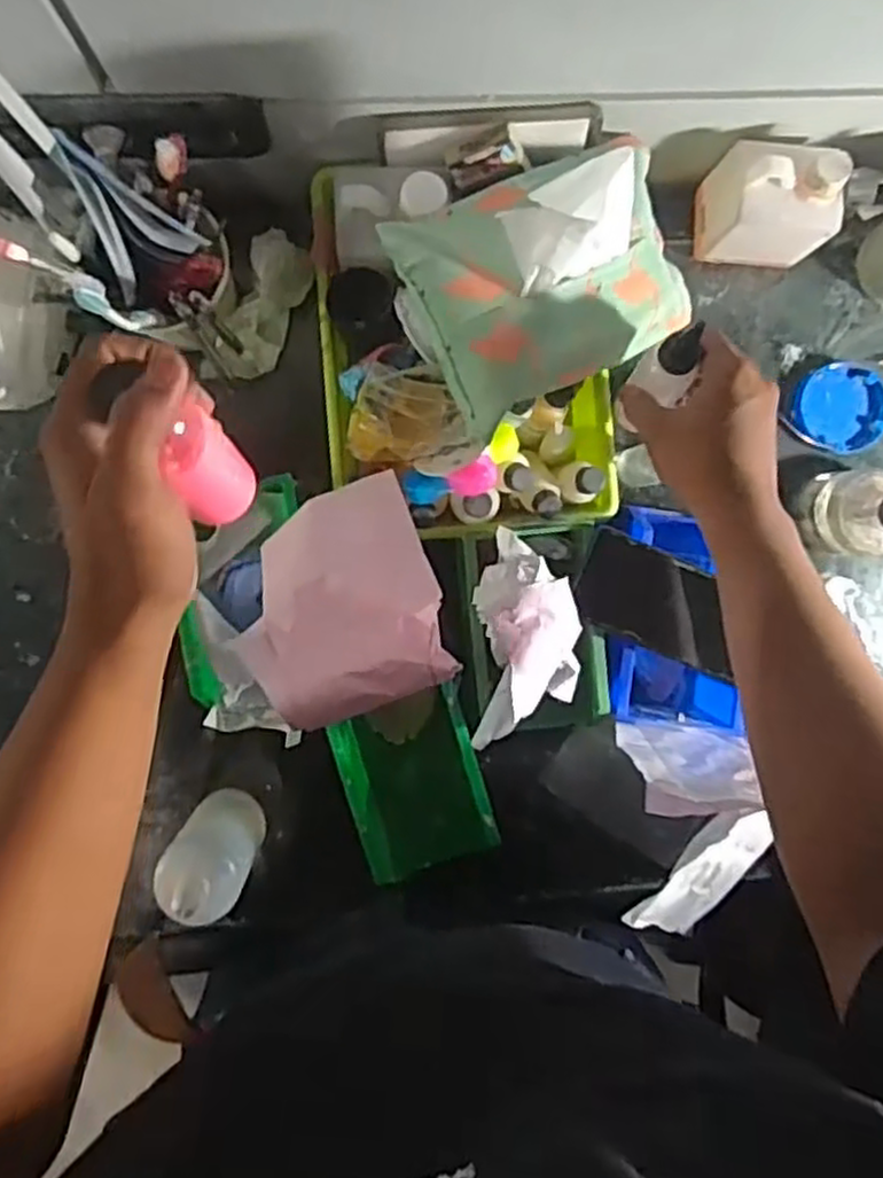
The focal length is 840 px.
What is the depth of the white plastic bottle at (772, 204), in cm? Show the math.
Edge pixels: (693, 204), (845, 204)
Physical span ≈ 12.5 cm
Span in the image = 845 - 693 = 152 px
Distance from the camera = focal length × physical span / span in the image = 840 × 12.5 / 152 = 69.1 cm
